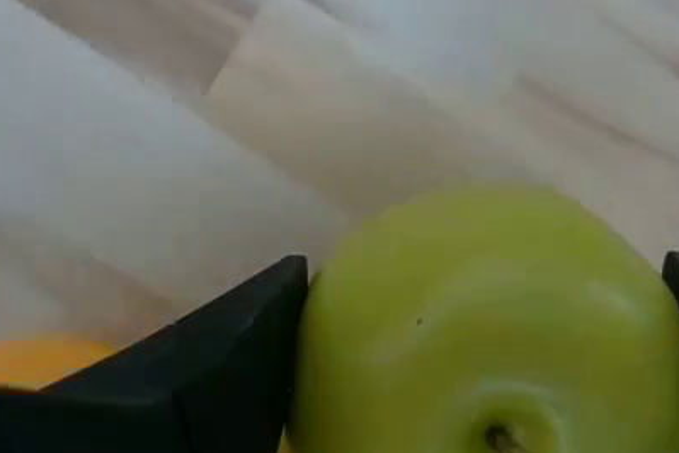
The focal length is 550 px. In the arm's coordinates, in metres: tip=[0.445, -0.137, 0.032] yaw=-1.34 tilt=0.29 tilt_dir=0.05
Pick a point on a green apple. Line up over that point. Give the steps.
Green apple: pixel (494, 338)
Going straight down, the gripper lands at: (471, 280)
Gap right in the picture ≈ -0.001 m
Gap up in the picture ≈ -0.001 m
Picture right, in the arm's axes = (cos(yaw), sin(yaw)) = (cos(-1.34), sin(-1.34)) = (0.229, -0.973)
Picture up, in the arm's axes = (-sin(yaw), cos(yaw)) = (0.973, 0.229)
Move = gap right × picture right + gap up × picture up = -0.001 × (0.229, -0.973) + (-0.001) × (0.973, 0.229) = (-0.001, 0.001) m
New position = tip + move = (0.445, -0.137) + (-0.001, 0.001) = (0.444, -0.136) m
Length of the move = √((-0.001)² + 0.001²) = 0.001 m
Lined up before the move (within 0.02 m)? 0.001 < 0.02, so yes
